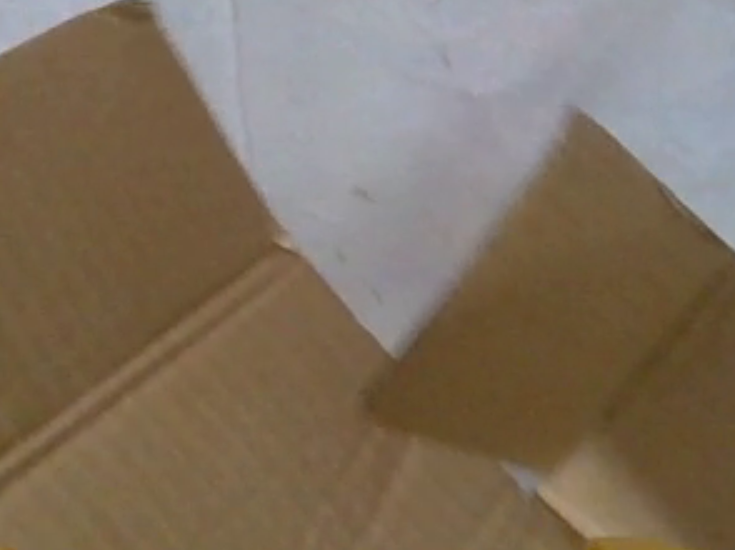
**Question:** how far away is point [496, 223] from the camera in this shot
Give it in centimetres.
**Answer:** 19.9

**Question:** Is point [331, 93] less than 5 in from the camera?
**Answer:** no

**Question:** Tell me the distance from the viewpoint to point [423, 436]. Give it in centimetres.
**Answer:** 16.5

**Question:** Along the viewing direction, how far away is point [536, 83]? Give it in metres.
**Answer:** 0.229

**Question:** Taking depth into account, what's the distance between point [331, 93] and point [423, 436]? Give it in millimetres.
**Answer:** 85

